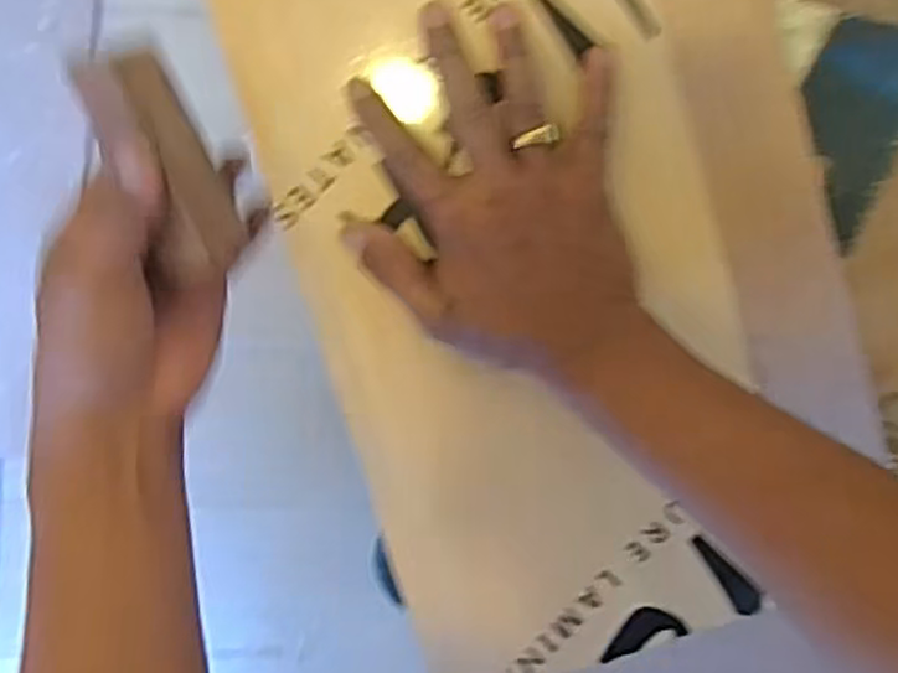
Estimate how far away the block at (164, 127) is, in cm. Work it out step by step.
Opposite edges: (105, 53), (221, 275)
True size ≈ 11.4 cm
Size in pixels = √((221 - 105)² + (275 - 53)²) = 250 px
Focal length ≈ 900 px
Distance from the camera = focal length · true size / size in pixels = 900 · 11.4 / 250 = 41.0 cm
